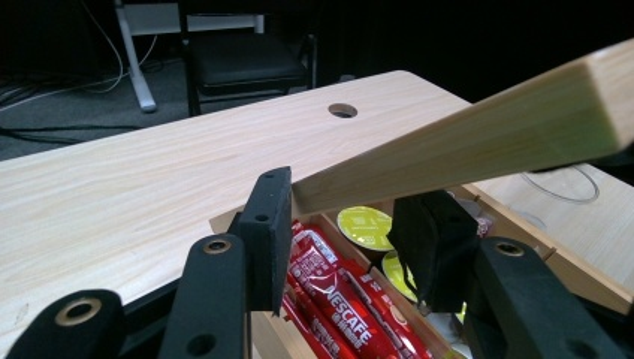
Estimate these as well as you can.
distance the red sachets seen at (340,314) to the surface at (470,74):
127.1cm
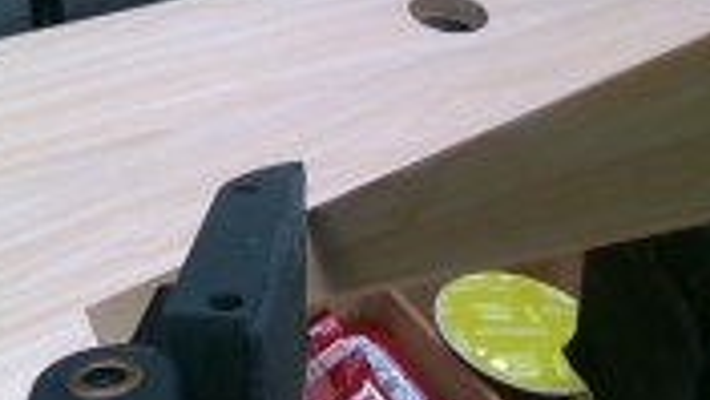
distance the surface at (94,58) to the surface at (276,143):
11.8cm
